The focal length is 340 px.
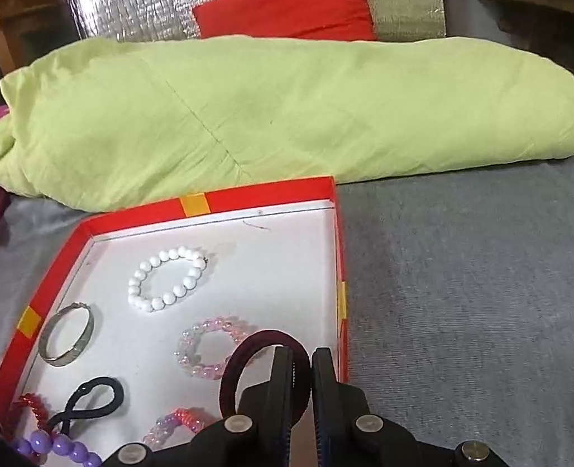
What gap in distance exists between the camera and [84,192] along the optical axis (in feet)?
1.190

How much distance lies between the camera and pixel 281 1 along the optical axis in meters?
0.670

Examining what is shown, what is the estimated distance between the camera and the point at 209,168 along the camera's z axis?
33.7 cm

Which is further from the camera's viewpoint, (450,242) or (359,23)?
(359,23)

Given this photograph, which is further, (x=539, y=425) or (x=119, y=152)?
(x=119, y=152)

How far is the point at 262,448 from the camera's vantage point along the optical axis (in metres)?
0.070

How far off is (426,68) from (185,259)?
28.7 centimetres

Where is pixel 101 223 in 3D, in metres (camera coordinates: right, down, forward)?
(-0.193, -0.014, 0.322)

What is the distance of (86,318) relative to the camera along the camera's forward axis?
0.246m

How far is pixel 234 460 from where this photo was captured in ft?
0.216

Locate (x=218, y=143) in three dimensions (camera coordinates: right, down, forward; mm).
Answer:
(-68, -90, 330)

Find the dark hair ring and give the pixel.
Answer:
[258, 344]

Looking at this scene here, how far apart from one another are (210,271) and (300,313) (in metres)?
0.083

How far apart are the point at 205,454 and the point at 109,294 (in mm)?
239

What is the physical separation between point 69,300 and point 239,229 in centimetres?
17.5

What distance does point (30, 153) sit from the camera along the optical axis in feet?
1.091

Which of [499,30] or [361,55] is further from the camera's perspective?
[499,30]

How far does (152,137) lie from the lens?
331 mm
